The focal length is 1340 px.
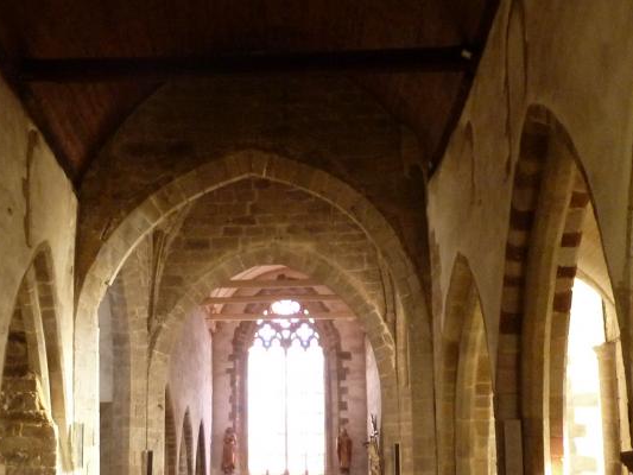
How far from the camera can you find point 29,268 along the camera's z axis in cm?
994

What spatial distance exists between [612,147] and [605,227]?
1.16 ft

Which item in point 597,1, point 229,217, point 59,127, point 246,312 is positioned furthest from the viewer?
point 246,312

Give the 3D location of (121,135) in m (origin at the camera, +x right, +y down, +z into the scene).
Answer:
(-1.74, -0.91, 11.94)

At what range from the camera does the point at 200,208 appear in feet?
49.0

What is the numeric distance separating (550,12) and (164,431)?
11702 mm

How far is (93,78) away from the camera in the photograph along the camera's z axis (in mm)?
9355

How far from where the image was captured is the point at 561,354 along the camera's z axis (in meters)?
8.05

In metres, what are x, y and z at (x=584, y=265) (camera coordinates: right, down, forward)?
(2.21, 0.23, 11.37)

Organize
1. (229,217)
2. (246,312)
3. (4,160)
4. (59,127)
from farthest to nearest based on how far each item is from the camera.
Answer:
(246,312)
(229,217)
(59,127)
(4,160)

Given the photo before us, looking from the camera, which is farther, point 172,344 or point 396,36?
point 172,344

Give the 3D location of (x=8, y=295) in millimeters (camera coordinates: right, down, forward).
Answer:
(-2135, 401, 9183)

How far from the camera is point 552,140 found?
7.23 metres

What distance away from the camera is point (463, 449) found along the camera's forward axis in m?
11.0

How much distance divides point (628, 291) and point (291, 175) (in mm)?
6946

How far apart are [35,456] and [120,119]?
320cm

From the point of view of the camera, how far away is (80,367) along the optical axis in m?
11.9

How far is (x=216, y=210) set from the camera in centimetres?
1496

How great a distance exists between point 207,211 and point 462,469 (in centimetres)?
519

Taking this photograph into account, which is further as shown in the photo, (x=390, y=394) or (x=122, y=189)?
(x=390, y=394)

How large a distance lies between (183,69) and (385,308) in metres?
6.52

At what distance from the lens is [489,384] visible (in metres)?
11.0
